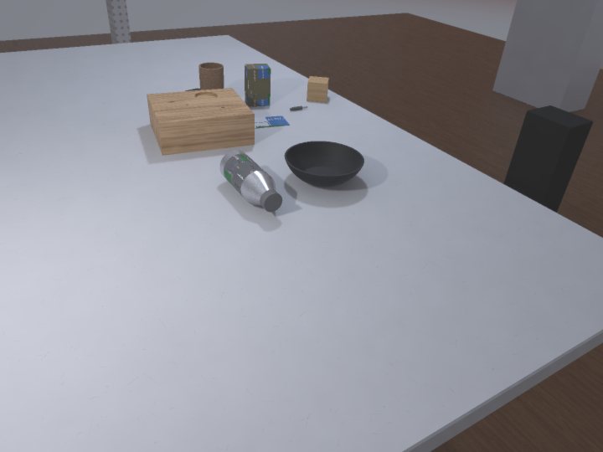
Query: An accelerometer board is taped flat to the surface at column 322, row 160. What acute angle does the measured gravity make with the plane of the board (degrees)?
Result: Approximately 49 degrees
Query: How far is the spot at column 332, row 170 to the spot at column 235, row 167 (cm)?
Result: Approximately 18.2 cm
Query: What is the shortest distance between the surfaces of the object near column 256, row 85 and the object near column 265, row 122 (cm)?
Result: Approximately 6.3 cm
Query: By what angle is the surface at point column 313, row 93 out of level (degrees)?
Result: Approximately 90 degrees
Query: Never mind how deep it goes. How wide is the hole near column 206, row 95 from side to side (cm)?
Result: Approximately 4.4 cm
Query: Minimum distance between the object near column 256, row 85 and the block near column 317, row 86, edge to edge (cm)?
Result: Approximately 9.1 cm
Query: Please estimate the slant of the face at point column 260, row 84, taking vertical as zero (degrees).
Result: Approximately 0 degrees
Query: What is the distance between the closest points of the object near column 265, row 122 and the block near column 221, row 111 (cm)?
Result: Approximately 1.3 cm
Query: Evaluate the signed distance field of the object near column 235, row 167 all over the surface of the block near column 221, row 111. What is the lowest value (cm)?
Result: Approximately 11.4 cm
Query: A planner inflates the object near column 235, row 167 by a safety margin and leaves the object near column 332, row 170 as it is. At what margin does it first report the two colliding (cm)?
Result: Approximately 4.3 cm
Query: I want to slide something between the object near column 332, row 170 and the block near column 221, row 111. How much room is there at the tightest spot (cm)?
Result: Approximately 10.7 cm
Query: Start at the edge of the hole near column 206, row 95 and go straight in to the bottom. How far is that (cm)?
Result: Approximately 0.6 cm
